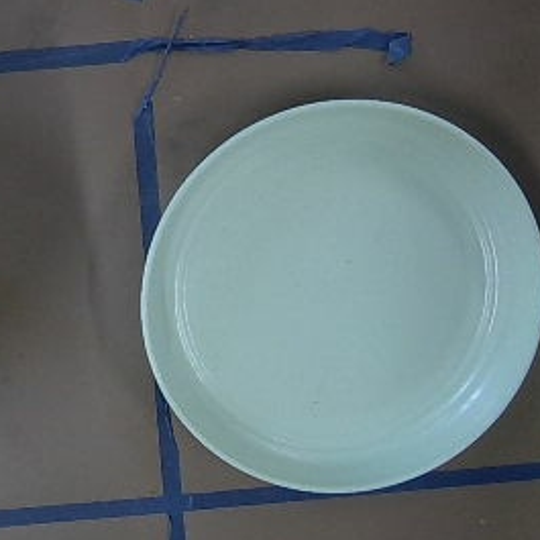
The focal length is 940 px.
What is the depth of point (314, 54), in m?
0.46
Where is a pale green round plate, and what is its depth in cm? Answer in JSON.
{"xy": [343, 286], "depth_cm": 47.8}
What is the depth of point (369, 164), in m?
0.46
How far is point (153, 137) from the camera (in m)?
0.47
